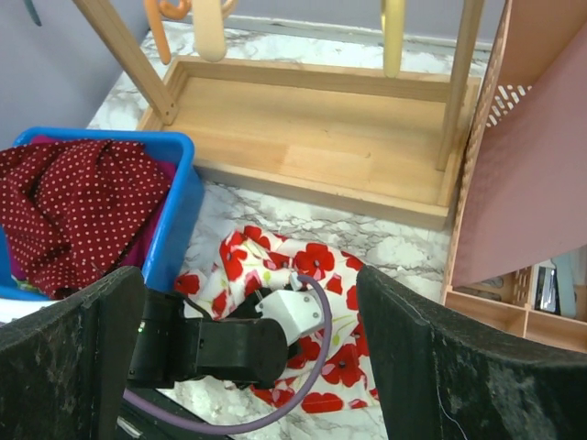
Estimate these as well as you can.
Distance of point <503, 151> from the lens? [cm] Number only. 50.9
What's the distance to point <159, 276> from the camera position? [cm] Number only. 56.2
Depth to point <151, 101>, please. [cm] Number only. 73.0
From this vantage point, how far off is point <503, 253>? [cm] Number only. 45.3
